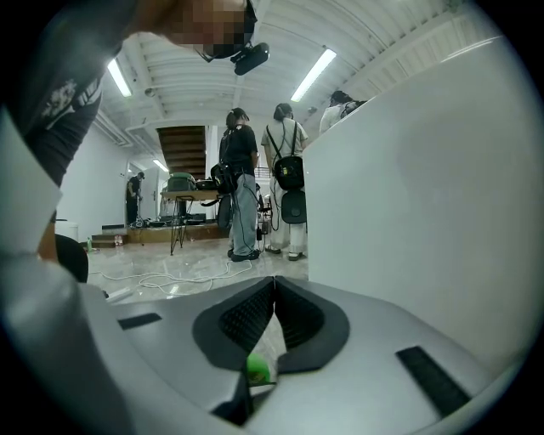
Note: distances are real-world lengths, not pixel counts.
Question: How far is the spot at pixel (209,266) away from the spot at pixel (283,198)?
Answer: 34.4 inches

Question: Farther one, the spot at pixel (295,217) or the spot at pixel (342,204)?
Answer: the spot at pixel (295,217)

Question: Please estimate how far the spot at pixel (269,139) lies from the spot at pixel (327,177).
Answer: 41.7 inches

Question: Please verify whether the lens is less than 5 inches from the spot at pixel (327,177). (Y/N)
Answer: N

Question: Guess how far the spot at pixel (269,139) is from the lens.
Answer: 43.0 inches

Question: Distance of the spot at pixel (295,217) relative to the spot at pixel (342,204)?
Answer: 33.1 inches

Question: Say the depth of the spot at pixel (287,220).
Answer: 41.3 inches

